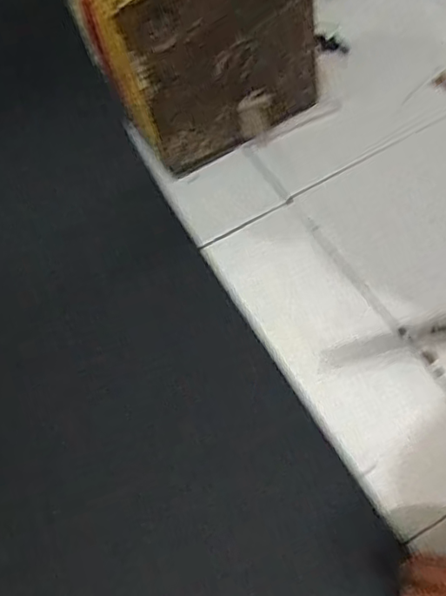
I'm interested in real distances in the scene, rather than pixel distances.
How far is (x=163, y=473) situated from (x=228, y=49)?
0.664 metres

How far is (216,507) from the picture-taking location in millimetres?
982

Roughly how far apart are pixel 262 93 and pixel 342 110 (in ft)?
0.427

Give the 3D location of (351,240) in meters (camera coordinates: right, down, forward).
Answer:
(0.154, -0.068, 0.690)

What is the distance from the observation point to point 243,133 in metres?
0.784

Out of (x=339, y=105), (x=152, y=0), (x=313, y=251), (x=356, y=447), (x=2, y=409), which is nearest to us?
(x=356, y=447)

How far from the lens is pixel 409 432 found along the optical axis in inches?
21.37

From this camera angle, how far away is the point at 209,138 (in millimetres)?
763

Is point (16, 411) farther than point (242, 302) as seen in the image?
Yes

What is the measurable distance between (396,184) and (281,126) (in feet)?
0.606

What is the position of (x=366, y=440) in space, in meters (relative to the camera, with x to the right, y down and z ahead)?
(0.137, 0.136, 0.543)

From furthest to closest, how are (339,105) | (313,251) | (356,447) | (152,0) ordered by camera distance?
(339,105) → (313,251) → (152,0) → (356,447)

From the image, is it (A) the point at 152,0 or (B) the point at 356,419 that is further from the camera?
(A) the point at 152,0

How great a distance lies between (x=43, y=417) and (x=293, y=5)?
2.306 feet

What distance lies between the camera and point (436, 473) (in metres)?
0.519

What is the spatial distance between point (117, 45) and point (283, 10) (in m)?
0.206

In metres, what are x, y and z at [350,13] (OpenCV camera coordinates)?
(0.226, -0.498, 1.033)

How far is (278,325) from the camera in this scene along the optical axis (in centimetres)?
62.3

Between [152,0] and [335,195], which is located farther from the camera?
[335,195]

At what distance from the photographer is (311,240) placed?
697 millimetres

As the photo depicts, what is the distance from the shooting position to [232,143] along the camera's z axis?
0.790 metres

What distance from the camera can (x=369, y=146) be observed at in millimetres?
770

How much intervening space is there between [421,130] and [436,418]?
1.313 ft
